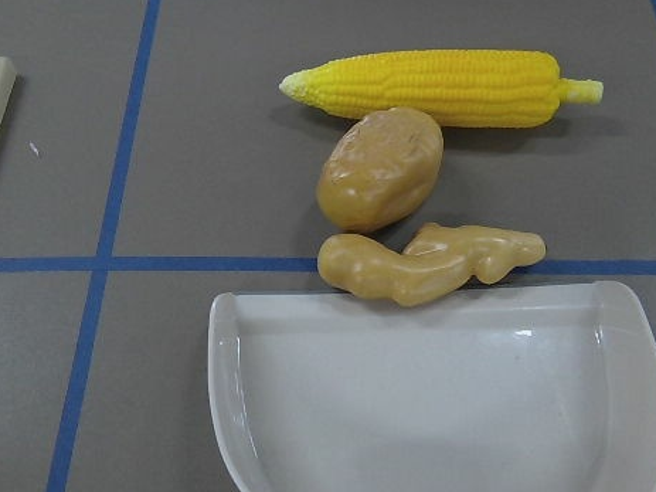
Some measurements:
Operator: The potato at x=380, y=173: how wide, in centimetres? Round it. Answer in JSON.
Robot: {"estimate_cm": 6}
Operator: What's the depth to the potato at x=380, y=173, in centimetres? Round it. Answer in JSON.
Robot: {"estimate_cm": 38}
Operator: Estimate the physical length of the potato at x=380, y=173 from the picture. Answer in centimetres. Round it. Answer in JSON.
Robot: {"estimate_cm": 9}
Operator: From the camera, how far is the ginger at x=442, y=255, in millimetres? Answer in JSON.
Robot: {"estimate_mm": 377}
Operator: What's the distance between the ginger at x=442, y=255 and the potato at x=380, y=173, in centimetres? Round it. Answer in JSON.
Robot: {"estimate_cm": 6}
